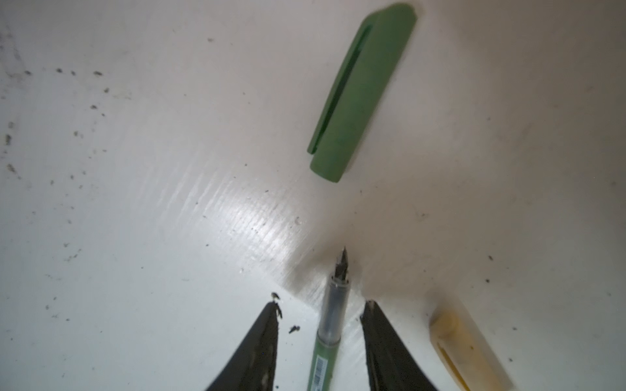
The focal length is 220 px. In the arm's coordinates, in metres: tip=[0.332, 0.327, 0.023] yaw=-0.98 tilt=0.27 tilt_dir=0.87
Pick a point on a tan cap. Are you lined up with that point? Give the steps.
Tan cap: at (467, 352)
Spot straight below the gripper: (320, 293)
Gap right in the picture ≈ 0.066 m
Gap up in the picture ≈ -0.018 m
Picture right, in the arm's axes = (cos(yaw), sin(yaw)) = (cos(-0.98), sin(-0.98)) = (0.557, -0.830)
Picture up, in the arm's axes = (-sin(yaw), cos(yaw)) = (0.830, 0.557)
Move = gap right * picture right + gap up * picture up = 0.066 * (0.557, -0.830) + (-0.018) * (0.830, 0.557) = (0.022, -0.065) m
Target = tip + move = (0.332, 0.327) + (0.022, -0.065) = (0.354, 0.262) m
Length of the move = sqrt(0.022^2 + (-0.065)^2) = 0.069 m
Lined up (within 0.02 m)? 0.069 >= 0.02, so no
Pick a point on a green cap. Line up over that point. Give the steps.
Green cap: at (361, 92)
Spot straight below the gripper: (320, 293)
Gap right in the picture ≈ 0.016 m
Gap up in the picture ≈ 0.085 m
Picture right, in the arm's axes = (cos(yaw), sin(yaw)) = (cos(-0.98), sin(-0.98)) = (0.557, -0.830)
Picture up, in the arm's axes = (-sin(yaw), cos(yaw)) = (0.830, 0.557)
Move = gap right * picture right + gap up * picture up = 0.016 * (0.557, -0.830) + 0.085 * (0.830, 0.557) = (0.079, 0.034) m
Target = tip + move = (0.332, 0.327) + (0.079, 0.034) = (0.411, 0.361) m
Length of the move = sqrt(0.079^2 + 0.034^2) = 0.086 m
Lined up already (within 0.02 m)? 0.086 >= 0.02, so no
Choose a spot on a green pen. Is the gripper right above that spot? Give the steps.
Green pen: at (326, 321)
Spot straight below the gripper: (320, 293)
Gap right in the picture ≈ 0.004 m
Gap up in the picture ≈ -0.011 m
Picture right, in the arm's axes = (cos(yaw), sin(yaw)) = (cos(-0.98), sin(-0.98)) = (0.557, -0.830)
Picture up, in the arm's axes = (-sin(yaw), cos(yaw)) = (0.830, 0.557)
Move = gap right * picture right + gap up * picture up = 0.004 * (0.557, -0.830) + (-0.011) * (0.830, 0.557) = (-0.007, -0.009) m
Target = tip + move = (0.332, 0.327) + (-0.007, -0.009) = (0.325, 0.318) m
Length of the move = sqrt((-0.007)^2 + (-0.009)^2) = 0.011 m
Lined up (within 0.02 m)? 0.011 < 0.02, so yes
